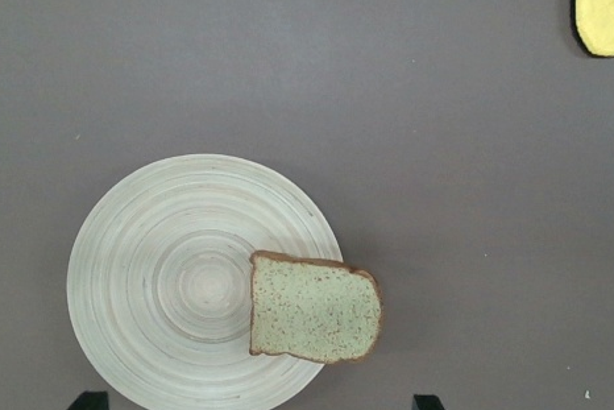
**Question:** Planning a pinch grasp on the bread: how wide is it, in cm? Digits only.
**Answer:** 13.7

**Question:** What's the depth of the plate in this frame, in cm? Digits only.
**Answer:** 56.6

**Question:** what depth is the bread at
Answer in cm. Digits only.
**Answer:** 53.7

